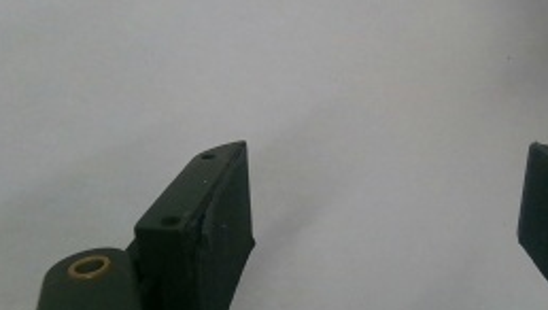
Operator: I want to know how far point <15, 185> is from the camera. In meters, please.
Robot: ~0.138 meters
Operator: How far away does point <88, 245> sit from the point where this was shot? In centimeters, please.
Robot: ~13.6 centimeters
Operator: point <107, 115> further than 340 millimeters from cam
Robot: No
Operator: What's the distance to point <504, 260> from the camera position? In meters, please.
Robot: ~0.172 meters
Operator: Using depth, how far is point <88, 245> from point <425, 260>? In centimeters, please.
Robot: ~11.1 centimeters
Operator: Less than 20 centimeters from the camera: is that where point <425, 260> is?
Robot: Yes
